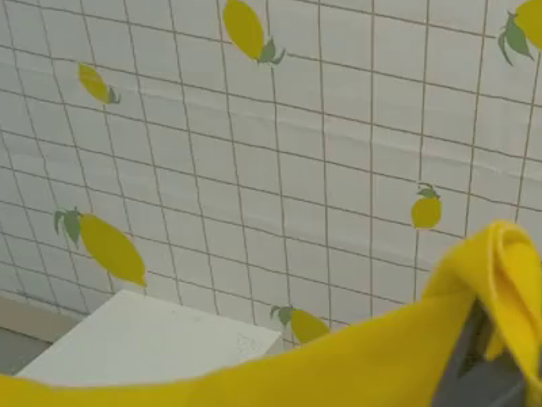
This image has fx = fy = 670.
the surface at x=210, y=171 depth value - 0.747m
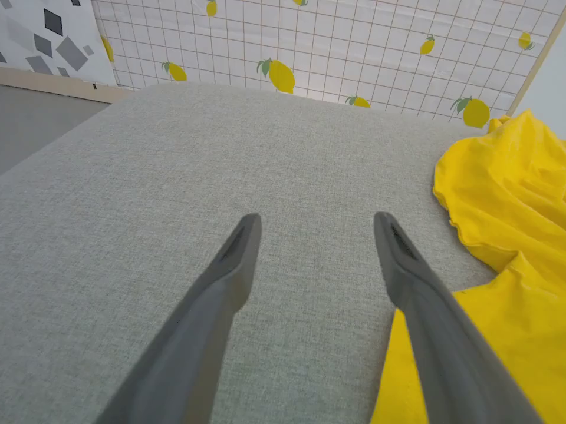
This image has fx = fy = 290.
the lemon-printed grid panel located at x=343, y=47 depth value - 0.746m
